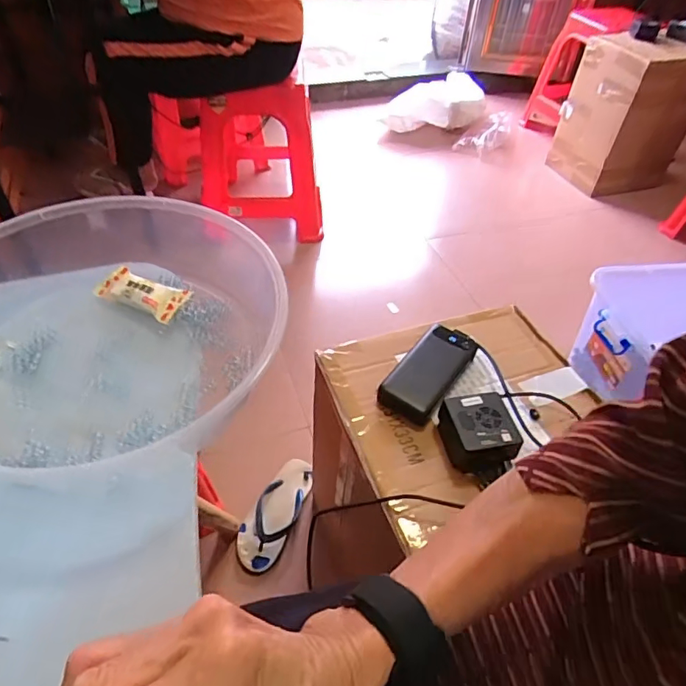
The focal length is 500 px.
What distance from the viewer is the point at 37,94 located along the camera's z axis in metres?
1.602

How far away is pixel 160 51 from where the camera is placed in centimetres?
125.0

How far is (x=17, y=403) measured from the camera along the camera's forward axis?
331mm

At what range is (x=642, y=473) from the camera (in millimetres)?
287

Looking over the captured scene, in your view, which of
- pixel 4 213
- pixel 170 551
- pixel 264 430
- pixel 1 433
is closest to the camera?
pixel 170 551

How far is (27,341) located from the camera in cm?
36.4

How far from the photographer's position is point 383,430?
2.047ft

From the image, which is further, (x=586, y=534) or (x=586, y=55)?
(x=586, y=55)

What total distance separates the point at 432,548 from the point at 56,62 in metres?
1.691

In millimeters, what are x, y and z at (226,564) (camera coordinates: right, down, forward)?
(-217, 412, 937)

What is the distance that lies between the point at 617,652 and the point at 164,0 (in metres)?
1.459

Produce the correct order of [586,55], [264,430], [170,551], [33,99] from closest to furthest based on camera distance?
[170,551] → [264,430] → [33,99] → [586,55]

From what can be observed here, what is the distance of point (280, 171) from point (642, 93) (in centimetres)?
146.2

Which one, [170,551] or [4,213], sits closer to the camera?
[170,551]

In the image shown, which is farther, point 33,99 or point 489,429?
point 33,99

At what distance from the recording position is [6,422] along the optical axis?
0.321 m

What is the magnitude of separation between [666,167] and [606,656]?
256.8 centimetres

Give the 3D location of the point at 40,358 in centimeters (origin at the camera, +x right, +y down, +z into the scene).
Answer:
(-21.2, 1.1, 35.3)

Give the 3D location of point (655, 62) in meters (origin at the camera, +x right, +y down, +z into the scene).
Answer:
(1.136, -1.018, 1.830)

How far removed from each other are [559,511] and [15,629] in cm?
29.4

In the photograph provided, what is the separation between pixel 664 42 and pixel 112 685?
2541mm

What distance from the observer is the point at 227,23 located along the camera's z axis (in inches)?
47.92

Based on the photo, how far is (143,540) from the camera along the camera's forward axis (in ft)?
0.917
